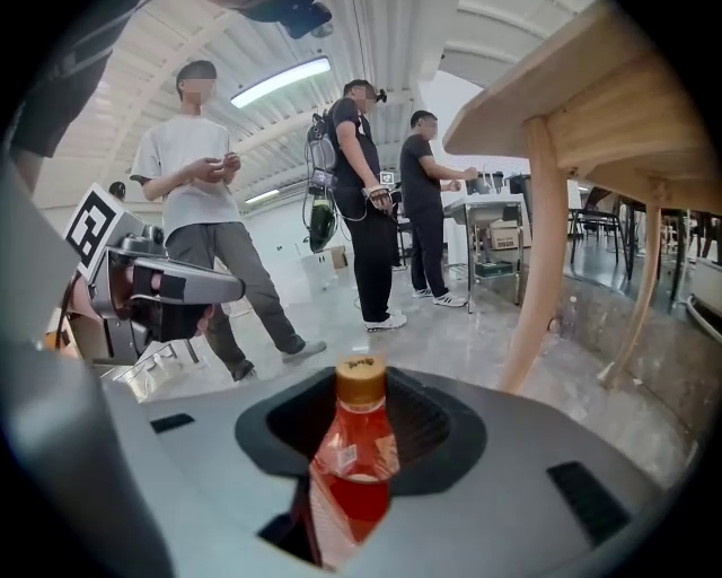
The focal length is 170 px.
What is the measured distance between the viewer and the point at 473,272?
101.9 centimetres

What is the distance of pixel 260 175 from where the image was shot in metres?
3.49

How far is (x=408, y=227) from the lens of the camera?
9.960 ft

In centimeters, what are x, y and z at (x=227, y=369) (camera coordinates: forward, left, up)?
(88.4, 86.3, -54.5)

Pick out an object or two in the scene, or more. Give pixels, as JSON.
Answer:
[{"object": "red bottle", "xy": [351, 457]}]

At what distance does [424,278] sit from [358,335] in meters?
0.88

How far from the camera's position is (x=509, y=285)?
1.20 m

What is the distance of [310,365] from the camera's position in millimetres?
880

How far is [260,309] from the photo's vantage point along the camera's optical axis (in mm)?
765

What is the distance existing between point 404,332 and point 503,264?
2.871 feet

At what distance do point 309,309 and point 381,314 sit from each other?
97.6 cm

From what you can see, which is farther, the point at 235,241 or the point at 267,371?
the point at 267,371

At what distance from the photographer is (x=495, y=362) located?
2.004 feet

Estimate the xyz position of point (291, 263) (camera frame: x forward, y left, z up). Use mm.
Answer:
(2005, 832, 282)

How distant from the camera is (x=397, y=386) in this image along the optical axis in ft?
0.27

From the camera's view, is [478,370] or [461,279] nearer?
[478,370]

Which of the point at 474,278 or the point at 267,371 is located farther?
the point at 474,278

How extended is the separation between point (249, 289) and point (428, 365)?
2.955 ft
